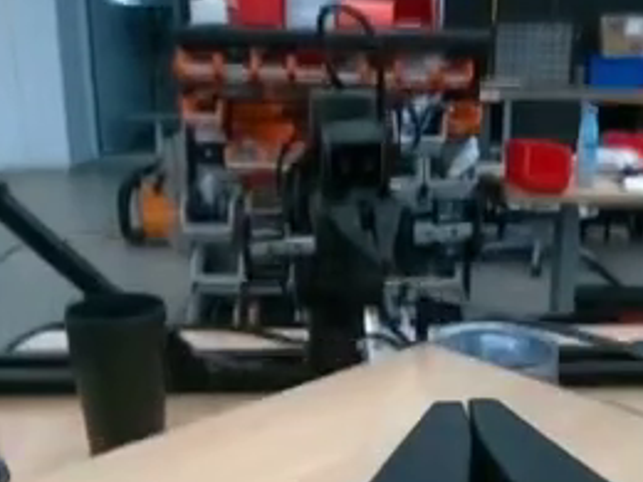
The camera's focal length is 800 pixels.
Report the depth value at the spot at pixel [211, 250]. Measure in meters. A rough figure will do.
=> Close to 2.48 m.
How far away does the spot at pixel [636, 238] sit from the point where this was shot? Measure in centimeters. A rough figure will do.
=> About 494 cm.
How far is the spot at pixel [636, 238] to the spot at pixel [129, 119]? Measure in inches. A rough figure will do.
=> ~134 in
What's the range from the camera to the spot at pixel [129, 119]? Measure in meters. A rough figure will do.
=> Roughly 5.53 m.
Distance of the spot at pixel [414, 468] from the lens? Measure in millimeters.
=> 79 mm.
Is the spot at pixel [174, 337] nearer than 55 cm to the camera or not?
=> no
